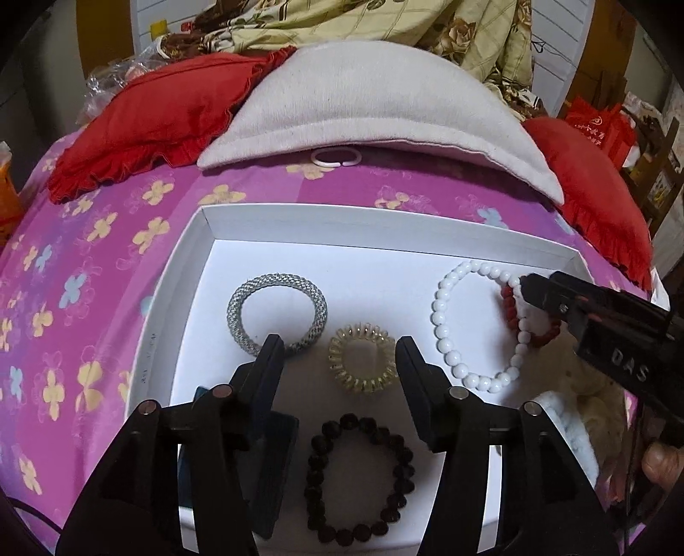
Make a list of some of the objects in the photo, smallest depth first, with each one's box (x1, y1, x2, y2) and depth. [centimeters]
- dark beaded bracelet: [304, 413, 415, 547], 11.1 cm
- gray woven bracelet: [227, 273, 327, 357], 14.9 cm
- red beaded bracelet: [501, 285, 561, 348], 15.9 cm
- white cardboard box: [127, 204, 591, 554], 17.9 cm
- white pillow: [198, 41, 563, 204], 19.8 cm

